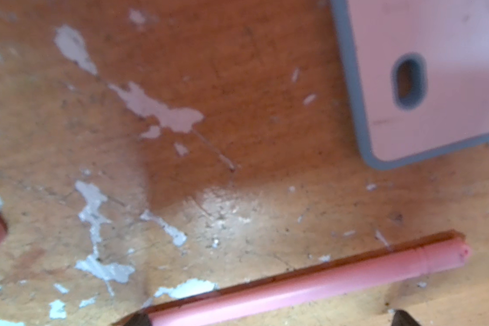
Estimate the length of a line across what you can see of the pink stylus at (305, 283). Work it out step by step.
True size: about 1.0 cm
Edge pixels: (302, 269), (309, 301)
Size in the image = sqrt((309 - 302)^2 + (301 - 269)^2) = 33 px
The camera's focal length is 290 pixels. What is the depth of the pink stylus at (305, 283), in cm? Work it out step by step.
Depth = focal length * true size / size in the image = 290 * 1.0 / 33 = 8.8 cm
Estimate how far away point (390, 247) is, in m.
0.087
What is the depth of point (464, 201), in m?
0.079
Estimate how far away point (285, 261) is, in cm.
8.9
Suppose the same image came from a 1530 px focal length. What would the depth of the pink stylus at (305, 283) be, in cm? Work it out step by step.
Depth = focal length * true size / size in the image = 1530 * 1.0 / 33 = 46.4 cm
